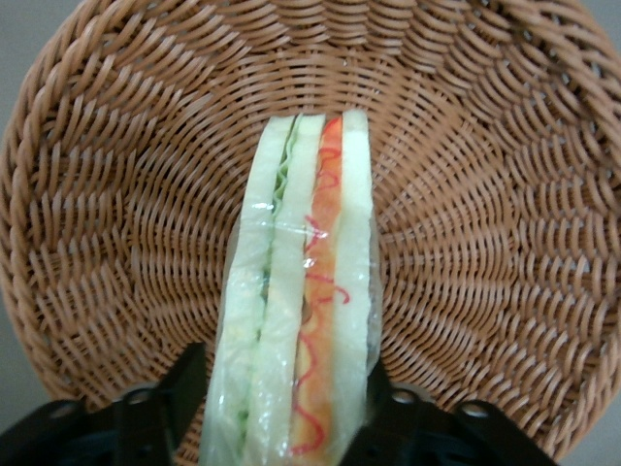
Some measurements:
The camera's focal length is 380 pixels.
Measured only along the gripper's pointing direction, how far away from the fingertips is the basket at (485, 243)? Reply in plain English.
Looking down the gripper's axis, the fingertips are behind the basket at (485, 243) by 0.041m.
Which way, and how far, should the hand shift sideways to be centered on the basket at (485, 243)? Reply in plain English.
To line the gripper up with the basket at (485, 243), it needs to move 0.103m to the right.
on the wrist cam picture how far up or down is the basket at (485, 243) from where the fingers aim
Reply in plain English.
According to the wrist camera, the basket at (485, 243) sits relative to the claw's center line at 0.043m up.
